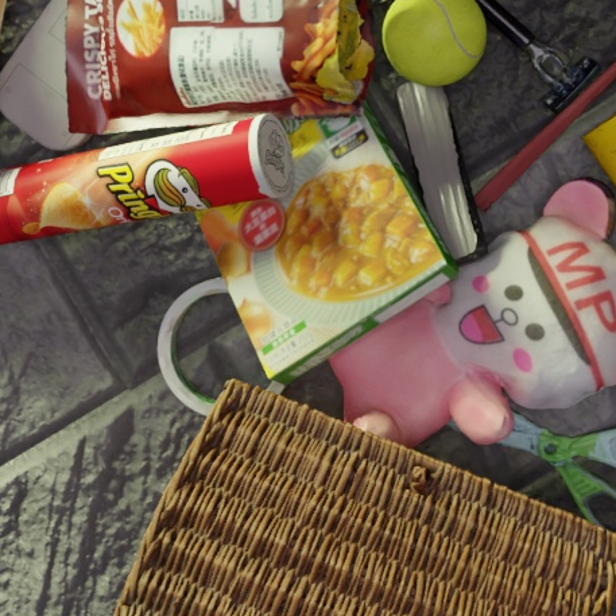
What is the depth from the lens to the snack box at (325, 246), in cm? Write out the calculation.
Opposite edges: (284, 119), (391, 317)
Physical span across the line of sight ≈ 14.1 cm
Span in the image = √((391 − 284)² + (317 − 119)²) = 225 px
Focal length ≈ 1240 px
Depth = focal length × physical span / span in the image = 1240 × 14.1 / 225 = 77.7 cm
